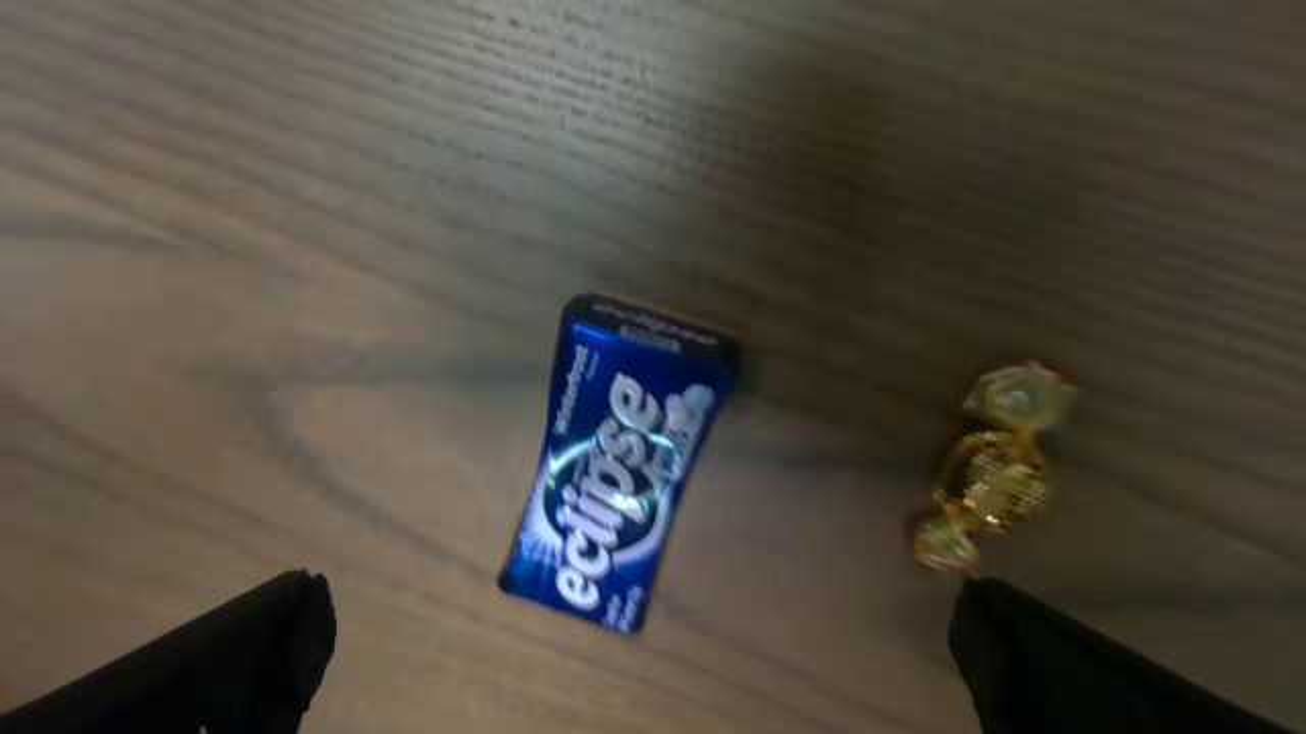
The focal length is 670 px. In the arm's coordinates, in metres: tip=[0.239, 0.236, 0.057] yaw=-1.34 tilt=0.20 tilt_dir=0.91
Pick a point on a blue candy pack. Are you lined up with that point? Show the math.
Blue candy pack: at (619, 486)
Going straight down, the gripper lands at: (681, 442)
Offset right in the image ~ -0.014 m
Offset up in the image ~ -0.012 m
Image right, in the arm's axes = (cos(yaw), sin(yaw)) = (cos(-1.34), sin(-1.34)) = (0.229, -0.973)
Image up, in the arm's axes = (-sin(yaw), cos(yaw)) = (0.973, 0.229)
Move = offset right * image right + offset up * image up = -0.014 * (0.229, -0.973) + (-0.012) * (0.973, 0.229) = (-0.015, 0.011) m
Goal = tip + move = (0.239, 0.236) + (-0.015, 0.011) = (0.224, 0.247) m
Distance to move = sqrt((-0.015)**2 + 0.011**2) = 0.019 m
Lined up (within 0.02 m)? 0.019 < 0.02, so yes
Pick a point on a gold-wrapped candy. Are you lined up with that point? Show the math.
Gold-wrapped candy: at (988, 469)
Going straight down, the gripper lands at: (681, 442)
Offset right in the image ~ 0.067 m
Offset up in the image ~ -0.007 m
Image right, in the arm's axes = (cos(yaw), sin(yaw)) = (cos(-1.34), sin(-1.34)) = (0.229, -0.973)
Image up, in the arm's axes = (-sin(yaw), cos(yaw)) = (0.973, 0.229)
Move = offset right * image right + offset up * image up = 0.067 * (0.229, -0.973) + (-0.007) * (0.973, 0.229) = (0.009, -0.067) m
Goal = tip + move = (0.239, 0.236) + (0.009, -0.067) = (0.248, 0.169) m
Distance to move = sqrt(0.009**2 + (-0.067)**2) = 0.068 m
Lined up (within 0.02 m)? 0.068 >= 0.02, so no
